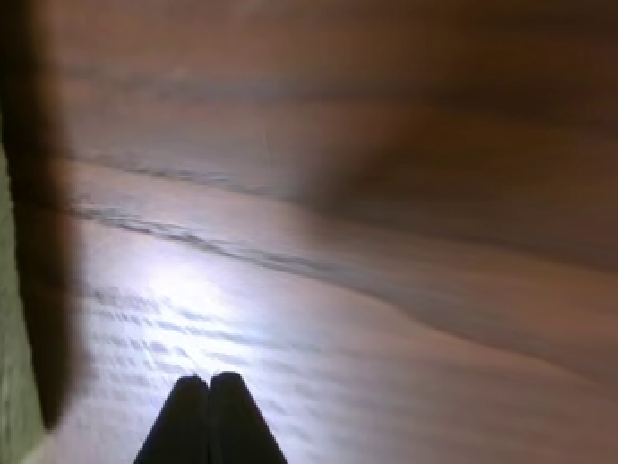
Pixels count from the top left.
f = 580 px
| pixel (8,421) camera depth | 12.3 centimetres |
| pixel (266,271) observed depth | 12.7 centimetres |
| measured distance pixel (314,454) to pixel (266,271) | 4.7 centimetres |
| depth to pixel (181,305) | 13.3 centimetres |
